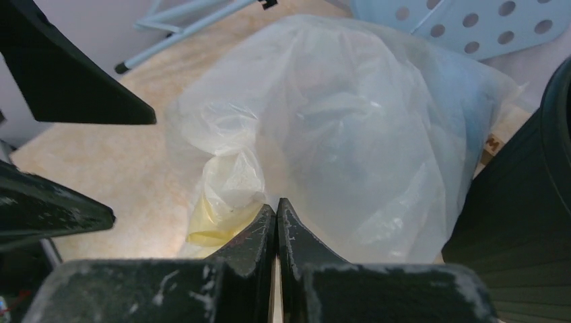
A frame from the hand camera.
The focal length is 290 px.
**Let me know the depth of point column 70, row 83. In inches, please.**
7.0 inches

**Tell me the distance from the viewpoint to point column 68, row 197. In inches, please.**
4.8 inches

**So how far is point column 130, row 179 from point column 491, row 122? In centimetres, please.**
53.7 centimetres

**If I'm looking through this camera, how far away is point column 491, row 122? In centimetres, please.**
32.7 centimetres

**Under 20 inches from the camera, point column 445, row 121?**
yes

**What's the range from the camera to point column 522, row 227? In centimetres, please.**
21.3 centimetres

